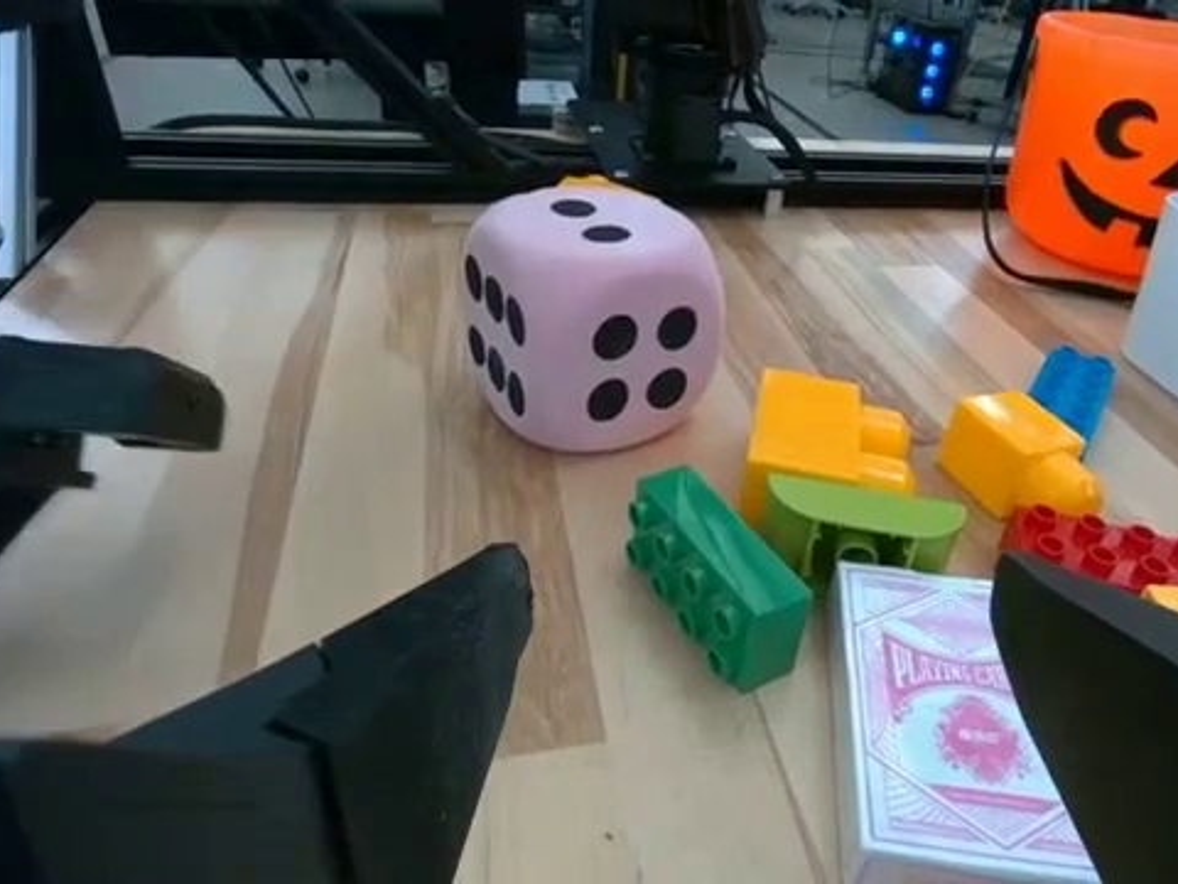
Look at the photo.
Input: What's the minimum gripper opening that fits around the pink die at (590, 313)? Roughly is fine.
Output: The pink die at (590, 313): about 10 centimeters.
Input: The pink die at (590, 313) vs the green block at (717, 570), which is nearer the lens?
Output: The green block, it seems.
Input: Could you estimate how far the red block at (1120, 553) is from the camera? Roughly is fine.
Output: The camera is 26 centimeters from the red block at (1120, 553).
